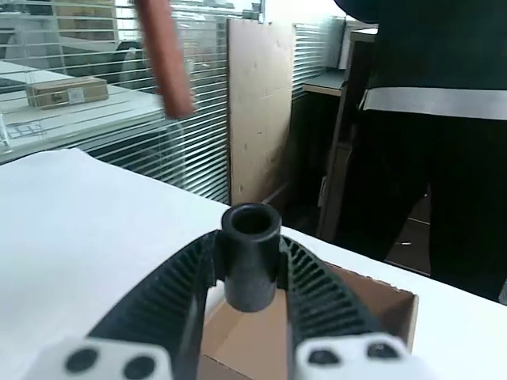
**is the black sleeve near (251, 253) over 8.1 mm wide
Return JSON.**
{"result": true}

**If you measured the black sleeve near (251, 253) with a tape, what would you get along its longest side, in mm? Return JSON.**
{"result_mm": 43}

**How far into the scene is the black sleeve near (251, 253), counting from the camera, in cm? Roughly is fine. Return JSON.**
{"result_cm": 12}

